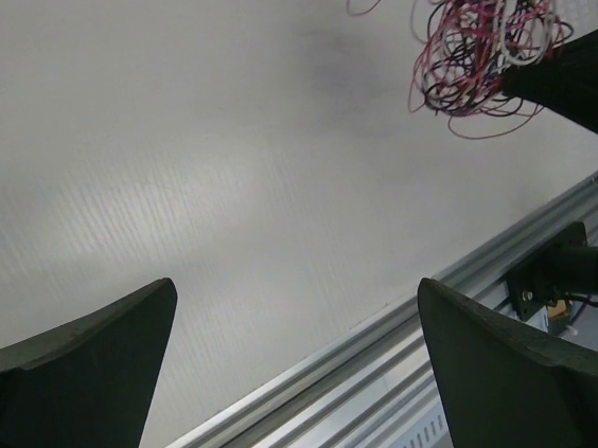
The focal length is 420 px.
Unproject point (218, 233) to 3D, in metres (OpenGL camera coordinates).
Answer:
(-0.062, -0.008, -0.301)

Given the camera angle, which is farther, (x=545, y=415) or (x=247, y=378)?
(x=247, y=378)

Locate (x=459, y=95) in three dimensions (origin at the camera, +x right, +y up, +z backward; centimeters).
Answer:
(10.2, 8.2, -26.7)

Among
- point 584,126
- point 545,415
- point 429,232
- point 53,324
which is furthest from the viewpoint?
point 429,232

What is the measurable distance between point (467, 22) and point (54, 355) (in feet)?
0.86

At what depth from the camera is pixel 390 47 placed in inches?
15.67

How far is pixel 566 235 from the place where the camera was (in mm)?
584

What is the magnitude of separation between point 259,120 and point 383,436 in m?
0.32

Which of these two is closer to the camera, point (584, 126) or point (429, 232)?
point (584, 126)

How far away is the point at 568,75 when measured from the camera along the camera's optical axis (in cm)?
24.4

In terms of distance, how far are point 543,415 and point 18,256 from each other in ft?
0.87

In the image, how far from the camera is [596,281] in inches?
19.25

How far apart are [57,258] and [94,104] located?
9.9 centimetres

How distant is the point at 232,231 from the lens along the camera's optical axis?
0.31m

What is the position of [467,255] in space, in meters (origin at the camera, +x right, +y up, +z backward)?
(0.189, -0.037, -0.468)

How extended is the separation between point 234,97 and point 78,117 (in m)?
0.11

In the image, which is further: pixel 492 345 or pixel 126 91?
pixel 126 91

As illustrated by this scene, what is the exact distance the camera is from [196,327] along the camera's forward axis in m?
0.29

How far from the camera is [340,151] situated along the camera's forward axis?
36.4 cm

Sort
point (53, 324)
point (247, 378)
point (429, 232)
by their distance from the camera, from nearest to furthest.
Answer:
1. point (53, 324)
2. point (247, 378)
3. point (429, 232)

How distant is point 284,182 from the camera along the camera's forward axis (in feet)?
1.09

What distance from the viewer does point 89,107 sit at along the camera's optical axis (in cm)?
25.5

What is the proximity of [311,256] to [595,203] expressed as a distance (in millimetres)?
569
